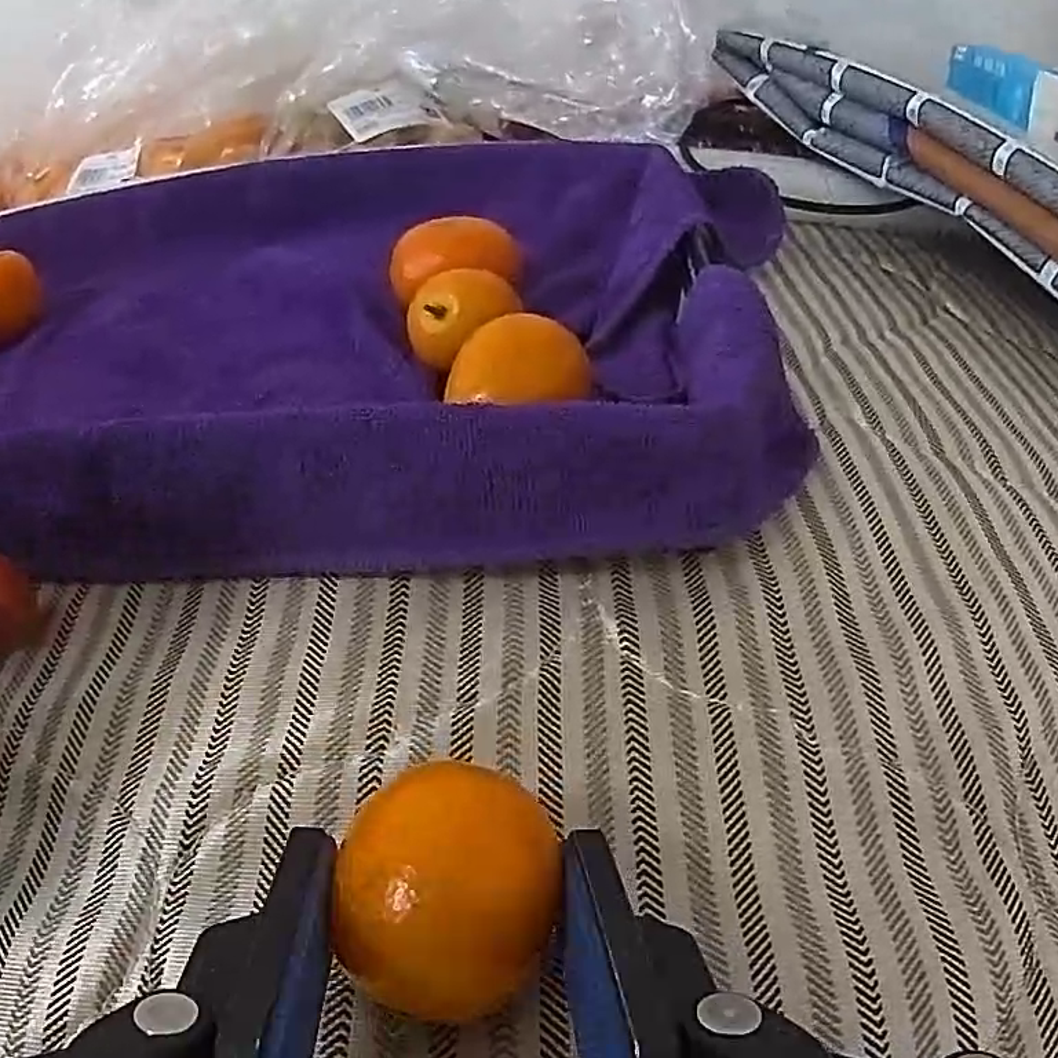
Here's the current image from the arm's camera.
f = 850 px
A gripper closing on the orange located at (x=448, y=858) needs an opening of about 3 centimetres.
